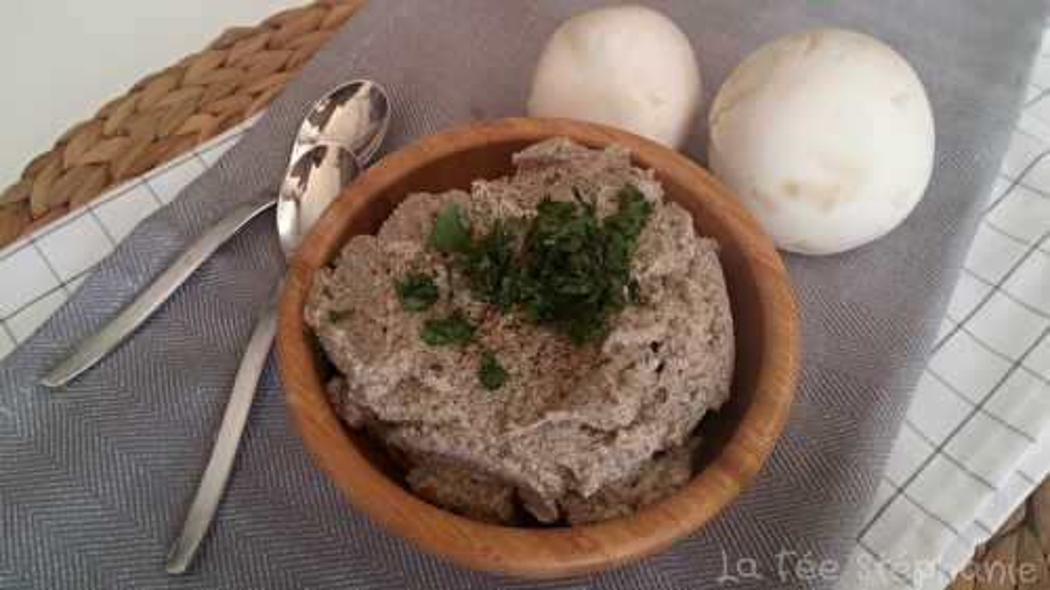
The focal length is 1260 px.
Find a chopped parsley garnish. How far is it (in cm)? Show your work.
Pixel: (536, 271)
Edges: (402, 303), (637, 244)
Apparent span = sqrt((637 - 402)^2 + (303 - 244)^2) = 242 px
Actual span ≈ 6.0 cm
Depth = focal length * actual span / apparent span = 1260 * 6.0 / 242 = 31.2 cm
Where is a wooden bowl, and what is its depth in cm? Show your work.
Pixel: (719, 431)
Edges: (278, 334), (794, 381)
Apparent span = sqrt((794 - 278)^2 + (381 - 334)^2) = 518 px
Actual span ≈ 13.1 cm
Depth = focal length * actual span / apparent span = 1260 * 13.1 / 518 = 31.9 cm
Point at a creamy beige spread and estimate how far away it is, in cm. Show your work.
Pixel: (551, 383)
Edges: (324, 349), (731, 366)
Apparent span = sqrt((731 - 324)^2 + (366 - 349)^2) = 407 px
Actual span ≈ 10.0 cm
Depth = focal length * actual span / apparent span = 1260 * 10.0 / 407 = 31.0 cm
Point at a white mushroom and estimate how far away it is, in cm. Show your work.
Pixel: (824, 139)
Edges: (731, 74), (916, 202)
Apparent span = sqrt((916 - 731)^2 + (202 - 74)^2) = 225 px
Actual span ≈ 6.5 cm
Depth = focal length * actual span / apparent span = 1260 * 6.5 / 225 = 36.4 cm
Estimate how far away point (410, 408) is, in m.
0.307
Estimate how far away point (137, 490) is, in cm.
34.2
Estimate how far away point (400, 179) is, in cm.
35.0
